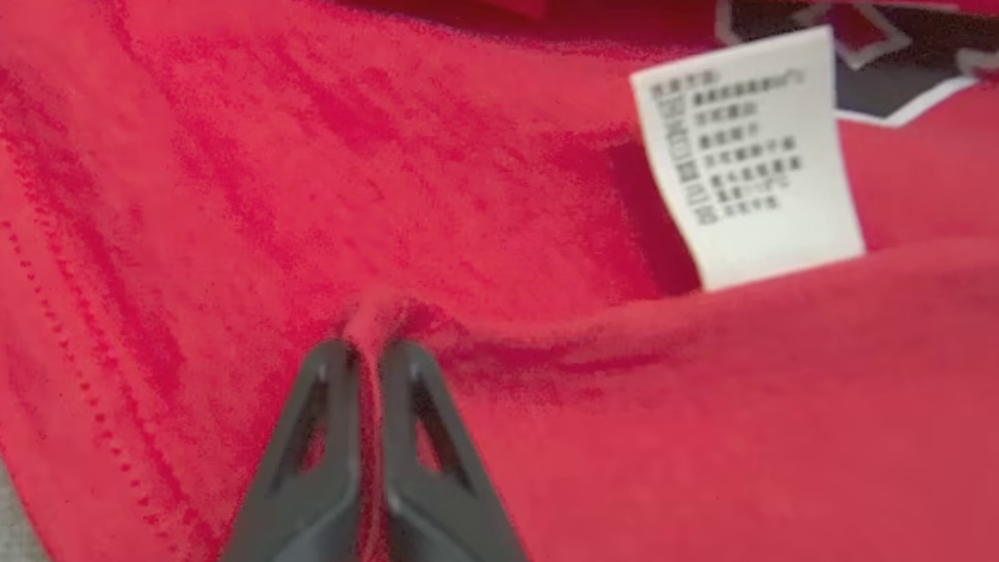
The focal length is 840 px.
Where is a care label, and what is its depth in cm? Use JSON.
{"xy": [739, 128], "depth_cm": 11.3}
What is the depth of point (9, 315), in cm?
10.9
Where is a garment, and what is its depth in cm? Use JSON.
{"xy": [256, 137], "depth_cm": 12.9}
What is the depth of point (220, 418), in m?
0.106
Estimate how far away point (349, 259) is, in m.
0.120
